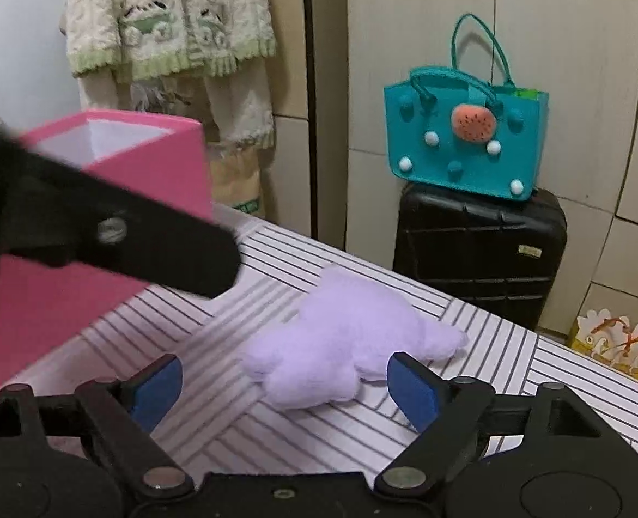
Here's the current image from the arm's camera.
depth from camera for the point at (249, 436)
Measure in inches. ~7.5 inches
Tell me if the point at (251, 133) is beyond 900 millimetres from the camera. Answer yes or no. yes
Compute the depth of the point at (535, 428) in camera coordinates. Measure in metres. ~0.066 metres
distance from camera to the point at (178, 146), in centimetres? ~27.5 centimetres
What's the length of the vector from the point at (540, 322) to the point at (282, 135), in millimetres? ~955 millimetres
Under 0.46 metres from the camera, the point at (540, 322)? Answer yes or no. no
